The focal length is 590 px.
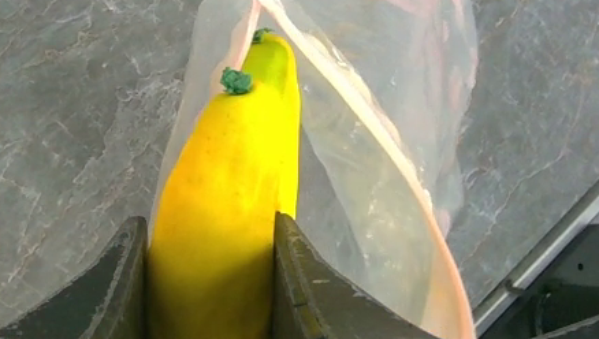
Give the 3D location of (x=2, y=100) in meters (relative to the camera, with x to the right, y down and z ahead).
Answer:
(-0.176, -0.041, 0.328)

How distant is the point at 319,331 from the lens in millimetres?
80

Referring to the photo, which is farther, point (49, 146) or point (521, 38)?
point (521, 38)

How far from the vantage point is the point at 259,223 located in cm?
11.8

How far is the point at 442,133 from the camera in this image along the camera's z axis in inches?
18.36

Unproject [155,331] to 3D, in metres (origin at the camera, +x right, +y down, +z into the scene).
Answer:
(-0.030, 0.034, 0.120)

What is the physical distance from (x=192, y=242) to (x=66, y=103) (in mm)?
268

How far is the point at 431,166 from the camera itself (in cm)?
46.0

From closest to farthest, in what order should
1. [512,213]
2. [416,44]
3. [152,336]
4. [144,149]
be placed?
[152,336] < [144,149] < [416,44] < [512,213]

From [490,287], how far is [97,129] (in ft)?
1.077

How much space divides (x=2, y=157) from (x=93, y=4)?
4.46 inches

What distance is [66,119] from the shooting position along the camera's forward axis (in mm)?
345

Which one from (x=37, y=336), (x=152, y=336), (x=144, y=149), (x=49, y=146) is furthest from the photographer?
(x=144, y=149)

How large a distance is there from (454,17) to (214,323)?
0.414 metres

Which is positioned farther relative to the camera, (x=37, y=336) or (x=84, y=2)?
(x=84, y=2)

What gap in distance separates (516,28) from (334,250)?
0.274 meters

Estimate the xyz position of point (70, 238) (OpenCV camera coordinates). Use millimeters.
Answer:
(-137, 41, 339)

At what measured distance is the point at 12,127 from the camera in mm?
329

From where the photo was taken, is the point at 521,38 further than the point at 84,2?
Yes

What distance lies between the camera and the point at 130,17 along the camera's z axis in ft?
1.222

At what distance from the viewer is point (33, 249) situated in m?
0.327

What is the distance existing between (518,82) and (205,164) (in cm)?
47.4

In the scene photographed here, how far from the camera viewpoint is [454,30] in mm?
478
